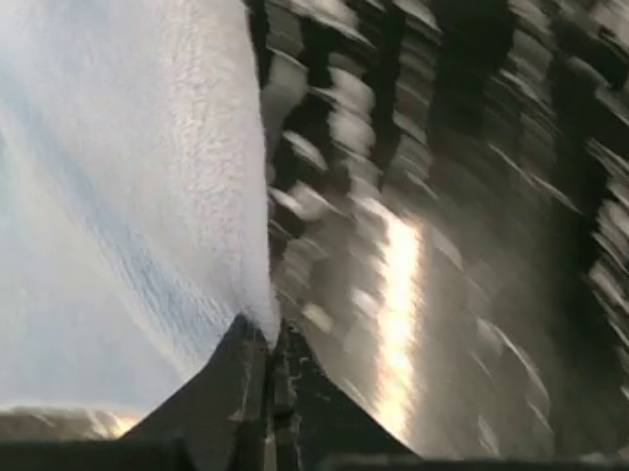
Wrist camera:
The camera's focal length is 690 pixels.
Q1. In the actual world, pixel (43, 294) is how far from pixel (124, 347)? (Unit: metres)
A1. ~0.039 m.

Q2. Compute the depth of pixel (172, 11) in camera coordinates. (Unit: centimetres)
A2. ~20.7 cm.

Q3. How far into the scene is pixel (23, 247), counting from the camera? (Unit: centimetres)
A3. ~25.9 cm.

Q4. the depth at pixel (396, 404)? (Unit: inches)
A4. ~11.3 in.

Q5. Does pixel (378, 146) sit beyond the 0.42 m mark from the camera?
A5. No.

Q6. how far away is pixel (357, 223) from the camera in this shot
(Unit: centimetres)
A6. ~28.0 cm.

